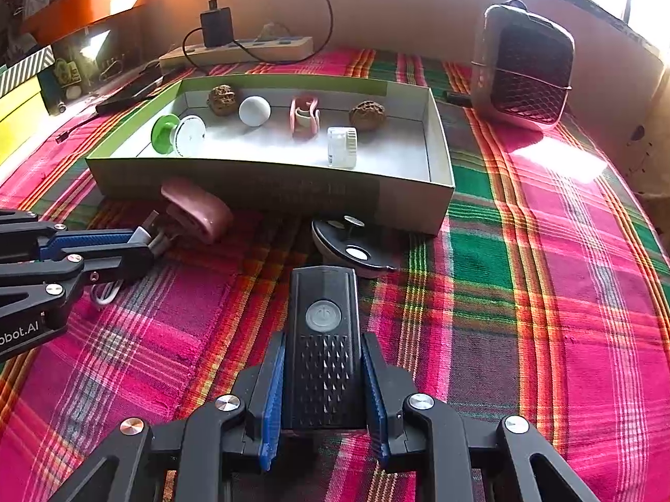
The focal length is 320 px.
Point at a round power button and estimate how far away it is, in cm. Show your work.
Location: (325, 324)
Edge pixels: (305, 316), (341, 316)
Size in pixels = 341 − 305 = 36 px
Real size ≈ 1.3 cm
Depth = focal length × real size / size in pixels = 320 × 1.3 / 36 = 11.6 cm
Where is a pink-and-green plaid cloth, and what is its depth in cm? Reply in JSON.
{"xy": [555, 308], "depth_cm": 14.0}
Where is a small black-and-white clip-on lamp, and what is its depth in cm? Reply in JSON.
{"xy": [353, 246], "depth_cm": 14.0}
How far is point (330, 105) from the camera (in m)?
0.27
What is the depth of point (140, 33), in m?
0.47
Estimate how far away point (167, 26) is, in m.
0.47
